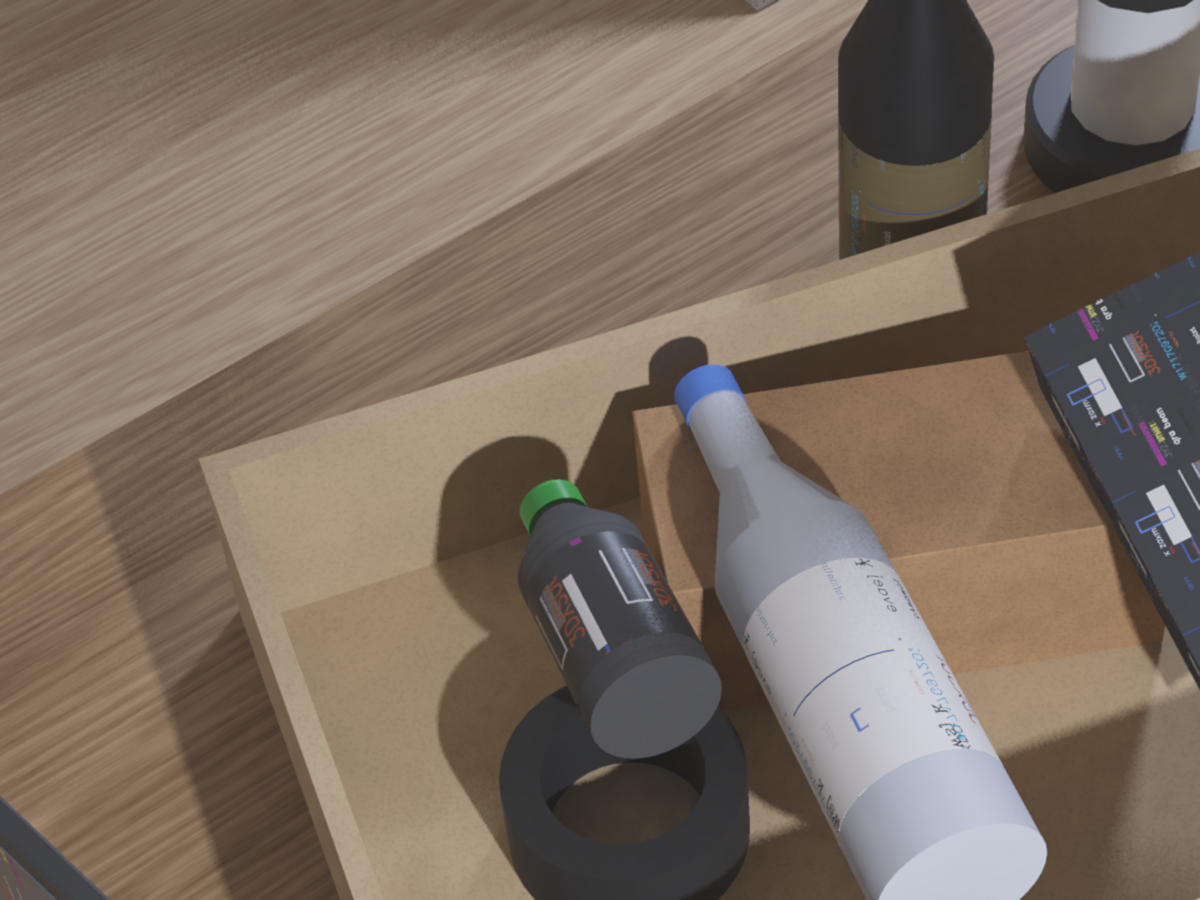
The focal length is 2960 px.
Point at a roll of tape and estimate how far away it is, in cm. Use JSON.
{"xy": [621, 869], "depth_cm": 131.8}
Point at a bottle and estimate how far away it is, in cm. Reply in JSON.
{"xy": [613, 625], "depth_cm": 129.4}
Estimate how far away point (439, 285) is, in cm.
162.4
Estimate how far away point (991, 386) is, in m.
1.416
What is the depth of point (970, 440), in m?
1.396
